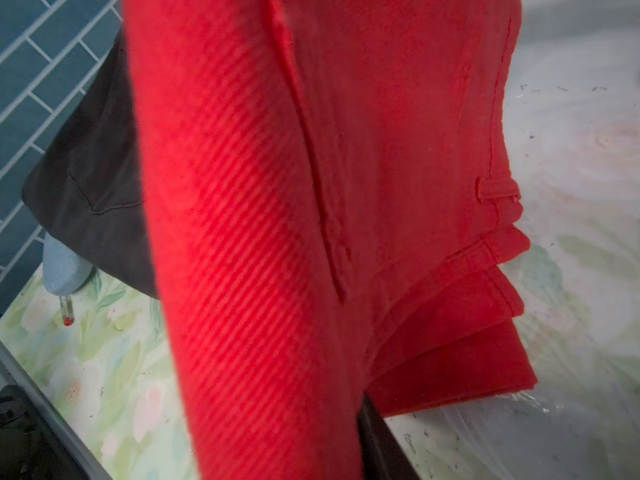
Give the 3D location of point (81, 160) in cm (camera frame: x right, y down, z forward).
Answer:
(-21.7, -6.7, 23.2)

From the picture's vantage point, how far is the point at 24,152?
0.415m

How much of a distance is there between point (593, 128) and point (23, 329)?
2.289ft

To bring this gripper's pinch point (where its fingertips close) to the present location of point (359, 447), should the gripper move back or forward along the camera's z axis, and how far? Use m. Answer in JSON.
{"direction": "back", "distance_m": 0.032}

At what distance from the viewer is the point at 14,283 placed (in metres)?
0.432

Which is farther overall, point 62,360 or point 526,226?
point 62,360

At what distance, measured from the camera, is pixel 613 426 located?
163 mm

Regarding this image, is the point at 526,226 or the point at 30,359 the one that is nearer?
the point at 526,226

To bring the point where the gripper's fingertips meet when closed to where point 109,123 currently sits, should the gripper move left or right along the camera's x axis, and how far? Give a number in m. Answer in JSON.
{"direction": "left", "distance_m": 0.194}

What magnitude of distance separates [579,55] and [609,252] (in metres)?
0.205

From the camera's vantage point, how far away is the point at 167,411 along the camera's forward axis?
0.783 feet

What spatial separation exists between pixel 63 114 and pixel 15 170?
0.386ft

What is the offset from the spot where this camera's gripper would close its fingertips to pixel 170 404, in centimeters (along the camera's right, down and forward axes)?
(-13.6, 9.1, 14.8)

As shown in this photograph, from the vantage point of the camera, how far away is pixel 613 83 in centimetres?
26.5

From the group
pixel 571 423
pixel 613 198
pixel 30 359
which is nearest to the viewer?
pixel 571 423

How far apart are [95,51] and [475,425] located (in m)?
0.733

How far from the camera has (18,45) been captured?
1.280 feet

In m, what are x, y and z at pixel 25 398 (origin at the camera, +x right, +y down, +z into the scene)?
(-0.346, 0.173, 0.286)

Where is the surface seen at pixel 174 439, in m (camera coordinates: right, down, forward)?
(-0.129, 0.165, 0.225)

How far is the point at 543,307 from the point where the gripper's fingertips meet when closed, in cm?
19.2

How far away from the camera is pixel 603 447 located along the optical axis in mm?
160

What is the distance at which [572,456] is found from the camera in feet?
0.528

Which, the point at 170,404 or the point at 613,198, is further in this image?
the point at 170,404

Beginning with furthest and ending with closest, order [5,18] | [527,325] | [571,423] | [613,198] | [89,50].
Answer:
[89,50] > [5,18] > [613,198] > [527,325] > [571,423]

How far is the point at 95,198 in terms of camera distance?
0.677 feet

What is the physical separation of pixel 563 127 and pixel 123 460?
1.603ft

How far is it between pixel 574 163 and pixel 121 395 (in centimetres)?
46.5
